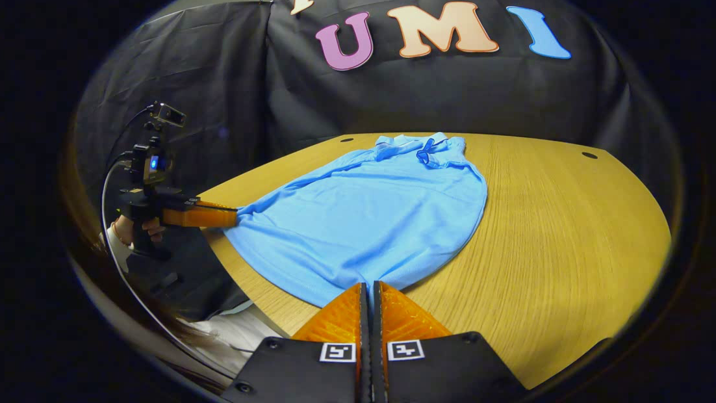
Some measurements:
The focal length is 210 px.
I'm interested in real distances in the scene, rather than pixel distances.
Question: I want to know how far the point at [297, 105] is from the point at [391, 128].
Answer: 50.2 cm

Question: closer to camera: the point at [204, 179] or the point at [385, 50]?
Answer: The point at [385, 50]

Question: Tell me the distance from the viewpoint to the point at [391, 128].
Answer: 79.1 cm

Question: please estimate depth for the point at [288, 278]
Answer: 18.0 cm

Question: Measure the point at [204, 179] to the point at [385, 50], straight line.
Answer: 100.2 cm

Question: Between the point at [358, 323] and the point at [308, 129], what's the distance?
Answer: 102.8 cm

